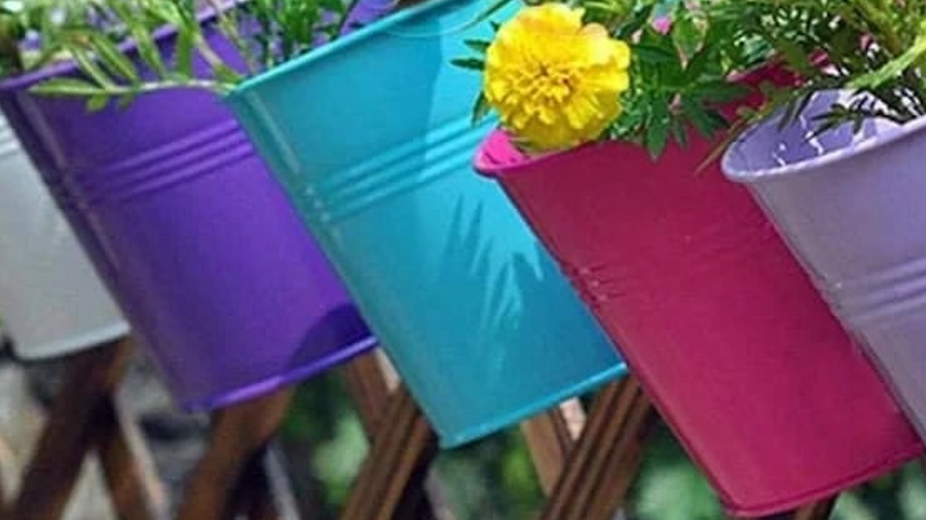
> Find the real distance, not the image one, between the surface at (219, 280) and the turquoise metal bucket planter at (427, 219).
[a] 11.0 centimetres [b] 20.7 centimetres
a
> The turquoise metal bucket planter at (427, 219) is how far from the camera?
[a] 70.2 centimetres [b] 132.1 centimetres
b
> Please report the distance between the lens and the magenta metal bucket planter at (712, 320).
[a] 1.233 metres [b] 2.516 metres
a
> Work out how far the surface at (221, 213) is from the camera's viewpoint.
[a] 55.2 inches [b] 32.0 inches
a
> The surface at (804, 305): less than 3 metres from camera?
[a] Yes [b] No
a
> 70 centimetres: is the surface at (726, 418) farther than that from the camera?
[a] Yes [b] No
a
